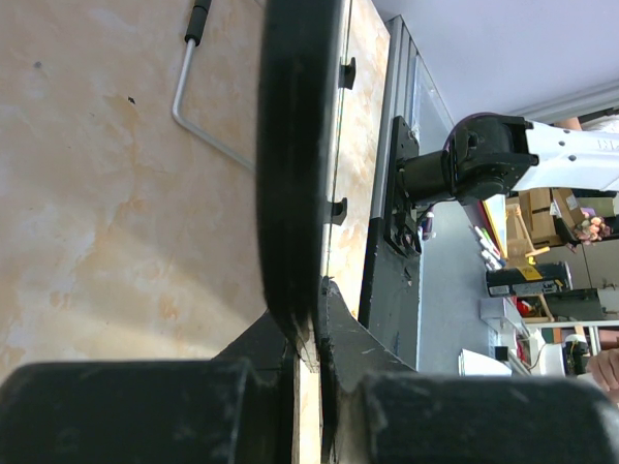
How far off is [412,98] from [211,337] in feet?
1.74

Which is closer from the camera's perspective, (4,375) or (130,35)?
(4,375)

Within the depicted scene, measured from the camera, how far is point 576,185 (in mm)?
453

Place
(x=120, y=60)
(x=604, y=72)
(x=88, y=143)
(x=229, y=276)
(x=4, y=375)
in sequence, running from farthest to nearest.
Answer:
(x=604, y=72), (x=229, y=276), (x=120, y=60), (x=88, y=143), (x=4, y=375)

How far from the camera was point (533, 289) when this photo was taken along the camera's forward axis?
76.4cm

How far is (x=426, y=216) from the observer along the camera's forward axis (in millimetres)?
589

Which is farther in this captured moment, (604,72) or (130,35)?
(604,72)

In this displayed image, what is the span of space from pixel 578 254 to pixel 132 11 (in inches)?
168.15

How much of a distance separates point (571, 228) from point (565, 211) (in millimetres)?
165

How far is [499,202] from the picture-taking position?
1006mm

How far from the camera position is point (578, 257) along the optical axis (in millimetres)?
3651

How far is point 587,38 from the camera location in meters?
0.65

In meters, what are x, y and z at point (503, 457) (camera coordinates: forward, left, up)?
(0.030, -0.015, -0.017)

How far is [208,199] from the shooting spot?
0.867 feet

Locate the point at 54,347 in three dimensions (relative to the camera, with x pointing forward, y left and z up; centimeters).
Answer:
(17.6, 11.4, -5.2)

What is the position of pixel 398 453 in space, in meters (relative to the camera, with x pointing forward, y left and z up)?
(0.030, -0.007, -0.017)

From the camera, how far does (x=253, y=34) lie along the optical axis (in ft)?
1.10

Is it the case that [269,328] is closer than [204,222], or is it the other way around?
[269,328]

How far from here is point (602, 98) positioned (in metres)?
0.72

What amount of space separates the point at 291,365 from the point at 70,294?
0.496 ft

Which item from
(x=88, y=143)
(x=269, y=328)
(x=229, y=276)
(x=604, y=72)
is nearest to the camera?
(x=269, y=328)

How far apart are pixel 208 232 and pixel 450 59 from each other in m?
0.64

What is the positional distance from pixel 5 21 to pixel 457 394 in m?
0.24
